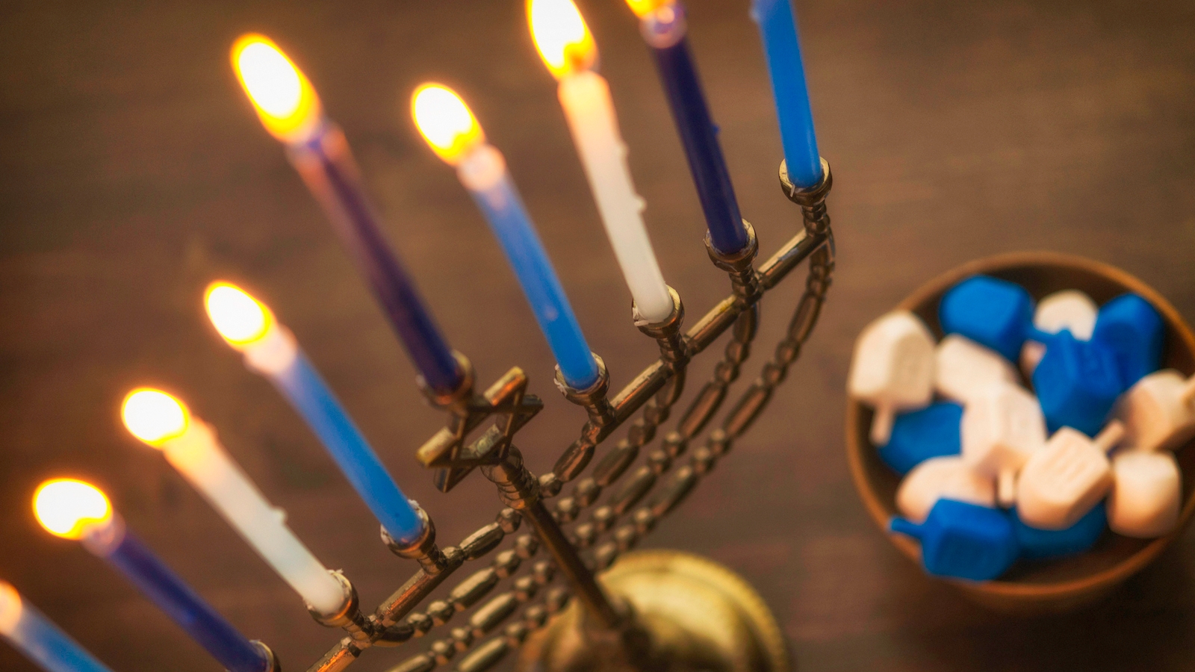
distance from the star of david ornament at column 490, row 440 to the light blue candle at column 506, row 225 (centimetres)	7.8
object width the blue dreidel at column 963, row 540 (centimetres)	2.7
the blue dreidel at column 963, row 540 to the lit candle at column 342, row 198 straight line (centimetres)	30.3
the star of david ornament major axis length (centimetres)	3.3
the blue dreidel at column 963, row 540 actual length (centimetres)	4.8
